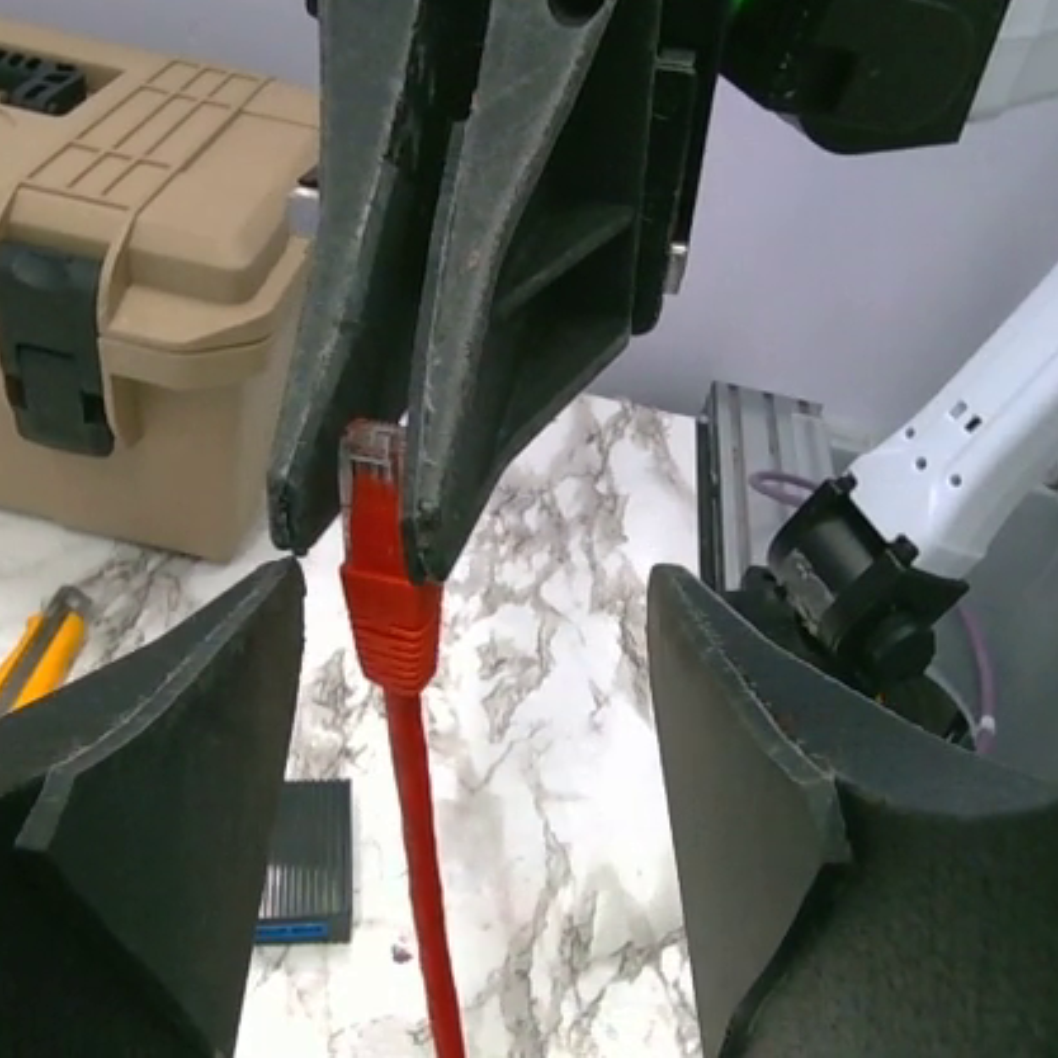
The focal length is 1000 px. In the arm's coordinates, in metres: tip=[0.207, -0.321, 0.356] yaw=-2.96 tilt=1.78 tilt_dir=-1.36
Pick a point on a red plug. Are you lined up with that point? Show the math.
Red plug: at (376, 473)
Spot straight below the gripper: (473, 587)
Error right in the picture ≈ -0.015 m
Error up in the picture ≈ -0.001 m
Picture right, in the arm's axes = (cos(yaw), sin(yaw)) = (cos(-2.96), sin(-2.96)) = (-0.984, -0.181)
Picture up, in the arm's axes = (-sin(yaw), cos(yaw)) = (0.181, -0.984)
Move = error right * picture right + error up * picture up = -0.015 * (-0.984, -0.181) + (-0.001) * (0.181, -0.984) = (0.015, 0.004) m
New position = tip + move = (0.207, -0.321) + (0.015, 0.004) = (0.222, -0.317) m
Length of the move = sqrt(0.015^2 + 0.004^2) = 0.016 m
Lined up (within 0.02 m)? 0.016 < 0.02, so yes
